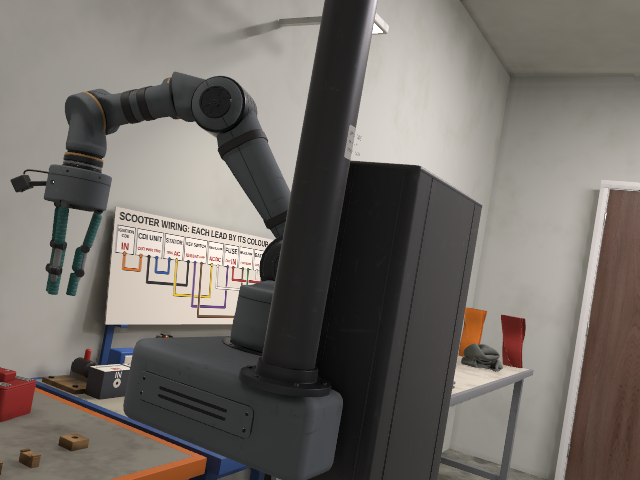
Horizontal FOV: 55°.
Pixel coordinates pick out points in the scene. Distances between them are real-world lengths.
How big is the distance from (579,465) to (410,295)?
3943mm

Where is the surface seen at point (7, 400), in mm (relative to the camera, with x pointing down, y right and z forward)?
(291, -567, 1106)

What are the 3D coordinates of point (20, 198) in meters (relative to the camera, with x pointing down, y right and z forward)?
(-0.092, -0.666, 1.356)

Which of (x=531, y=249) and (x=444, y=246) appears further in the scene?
(x=531, y=249)

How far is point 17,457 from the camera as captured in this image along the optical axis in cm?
95.6

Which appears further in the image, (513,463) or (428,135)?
(513,463)

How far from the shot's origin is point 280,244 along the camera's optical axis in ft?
2.99

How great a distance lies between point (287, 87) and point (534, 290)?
2847 millimetres

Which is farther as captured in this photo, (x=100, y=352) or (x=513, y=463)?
(x=513, y=463)

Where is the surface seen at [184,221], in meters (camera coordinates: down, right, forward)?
(-0.054, -0.397, 1.784)

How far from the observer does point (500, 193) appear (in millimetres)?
4517

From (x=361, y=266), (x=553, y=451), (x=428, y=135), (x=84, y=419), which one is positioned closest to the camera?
(x=361, y=266)

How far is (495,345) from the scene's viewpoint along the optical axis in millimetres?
4405

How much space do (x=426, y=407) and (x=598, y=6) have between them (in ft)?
10.71

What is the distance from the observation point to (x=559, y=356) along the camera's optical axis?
4.18m

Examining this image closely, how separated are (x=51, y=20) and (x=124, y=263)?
23.73 inches

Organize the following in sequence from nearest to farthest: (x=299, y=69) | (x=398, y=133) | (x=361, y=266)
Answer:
(x=361, y=266) → (x=299, y=69) → (x=398, y=133)

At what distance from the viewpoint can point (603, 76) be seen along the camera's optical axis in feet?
13.96

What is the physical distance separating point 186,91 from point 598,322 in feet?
12.21

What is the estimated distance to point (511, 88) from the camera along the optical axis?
456.9 cm

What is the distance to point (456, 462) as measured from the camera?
3478 millimetres

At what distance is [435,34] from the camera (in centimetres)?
325.3

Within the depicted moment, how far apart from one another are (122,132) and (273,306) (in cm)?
114.9
